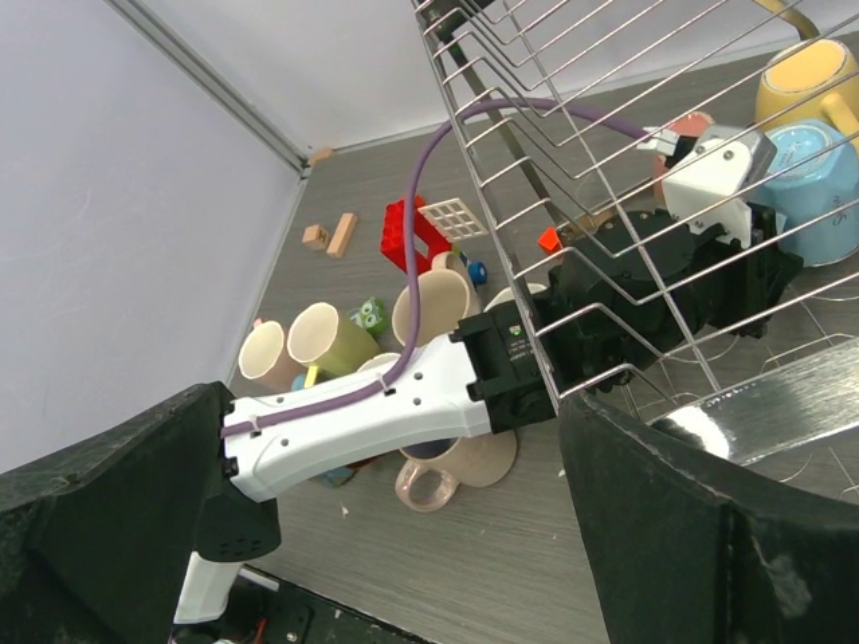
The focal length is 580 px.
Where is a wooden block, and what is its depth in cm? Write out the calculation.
Pixel: (348, 222)
Endpoints: (333, 257), (351, 214)
Size in the image = √((351 − 333)² + (257 − 214)²) = 47 px
Real size ≈ 7.8 cm
Distance from the camera = focal length × real size ÷ size in the image = 580 × 7.8 ÷ 47 = 96.3 cm
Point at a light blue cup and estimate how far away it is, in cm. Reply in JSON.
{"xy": [818, 187], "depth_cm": 40.8}
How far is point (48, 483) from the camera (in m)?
0.083
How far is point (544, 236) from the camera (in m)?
0.694
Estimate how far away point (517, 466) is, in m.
0.619
